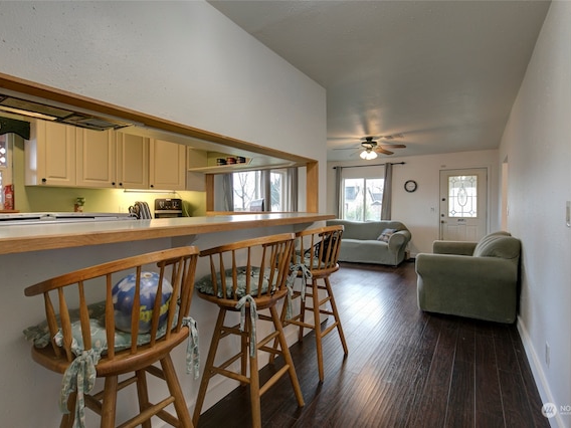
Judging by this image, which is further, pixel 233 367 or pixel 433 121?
pixel 433 121

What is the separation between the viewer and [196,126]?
1769 millimetres

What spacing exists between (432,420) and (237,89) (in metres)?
2.29

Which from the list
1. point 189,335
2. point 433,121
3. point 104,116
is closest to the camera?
point 189,335

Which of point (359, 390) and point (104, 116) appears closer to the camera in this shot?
point (104, 116)

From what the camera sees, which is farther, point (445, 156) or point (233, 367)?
point (445, 156)

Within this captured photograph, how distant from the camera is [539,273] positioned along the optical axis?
79.6 inches

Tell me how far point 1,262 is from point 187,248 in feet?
2.04

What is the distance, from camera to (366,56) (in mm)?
2364

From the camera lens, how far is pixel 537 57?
211 cm

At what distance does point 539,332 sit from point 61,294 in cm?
263

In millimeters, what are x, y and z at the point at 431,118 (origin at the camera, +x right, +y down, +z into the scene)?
(1929, -1266, 3954)

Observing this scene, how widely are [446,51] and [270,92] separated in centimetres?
137

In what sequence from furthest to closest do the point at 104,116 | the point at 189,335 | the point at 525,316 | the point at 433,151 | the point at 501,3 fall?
1. the point at 433,151
2. the point at 525,316
3. the point at 501,3
4. the point at 104,116
5. the point at 189,335

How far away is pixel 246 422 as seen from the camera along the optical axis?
5.38ft

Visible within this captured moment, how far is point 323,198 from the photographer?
3089mm

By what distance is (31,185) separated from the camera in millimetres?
2829

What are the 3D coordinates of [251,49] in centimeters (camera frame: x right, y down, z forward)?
(-24, -116, 216)

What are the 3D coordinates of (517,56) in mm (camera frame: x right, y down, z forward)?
(1817, -1233, 2332)

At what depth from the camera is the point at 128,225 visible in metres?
1.24

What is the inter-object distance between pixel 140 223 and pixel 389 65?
90.0 inches

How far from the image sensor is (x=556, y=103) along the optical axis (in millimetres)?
1598

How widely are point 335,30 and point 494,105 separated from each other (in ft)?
8.32
